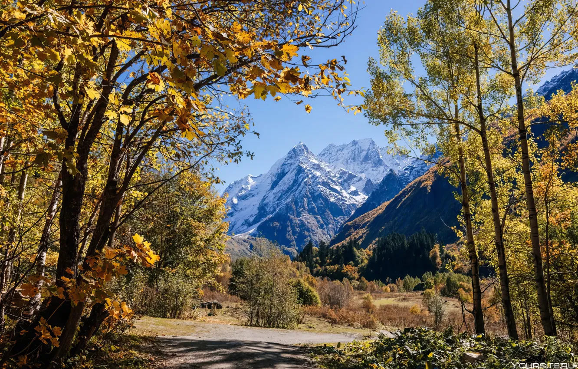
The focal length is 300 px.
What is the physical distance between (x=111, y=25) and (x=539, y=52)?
9681 mm

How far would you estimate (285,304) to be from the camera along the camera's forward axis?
20359 millimetres

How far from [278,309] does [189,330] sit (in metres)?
9.29

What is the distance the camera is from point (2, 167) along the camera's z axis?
7.39 m

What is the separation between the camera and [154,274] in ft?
55.9

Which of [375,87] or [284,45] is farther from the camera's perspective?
[375,87]

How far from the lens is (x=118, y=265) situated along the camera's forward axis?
2.23 meters

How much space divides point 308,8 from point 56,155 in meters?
2.41

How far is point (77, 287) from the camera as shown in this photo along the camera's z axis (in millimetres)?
2123

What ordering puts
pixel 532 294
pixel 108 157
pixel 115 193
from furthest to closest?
1. pixel 532 294
2. pixel 108 157
3. pixel 115 193

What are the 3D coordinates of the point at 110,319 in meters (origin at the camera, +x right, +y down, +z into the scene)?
(-3.47, 2.62, 5.78)

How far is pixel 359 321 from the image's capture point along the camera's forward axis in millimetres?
26766

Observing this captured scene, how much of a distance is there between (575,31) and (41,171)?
40.7 ft

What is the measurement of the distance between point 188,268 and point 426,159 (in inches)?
633

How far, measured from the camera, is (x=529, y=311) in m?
15.8

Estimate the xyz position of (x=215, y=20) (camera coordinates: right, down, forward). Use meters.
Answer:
(-0.95, -2.12, 3.84)

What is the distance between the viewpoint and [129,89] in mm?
3119

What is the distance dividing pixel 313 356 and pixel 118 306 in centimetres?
691

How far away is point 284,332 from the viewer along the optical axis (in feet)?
53.1

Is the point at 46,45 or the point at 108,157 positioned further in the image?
the point at 108,157

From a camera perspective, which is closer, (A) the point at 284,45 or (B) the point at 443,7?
(A) the point at 284,45

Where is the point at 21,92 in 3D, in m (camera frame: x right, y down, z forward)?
(-3.51, -1.21, 3.90)

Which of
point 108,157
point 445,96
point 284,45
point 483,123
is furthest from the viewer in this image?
point 445,96
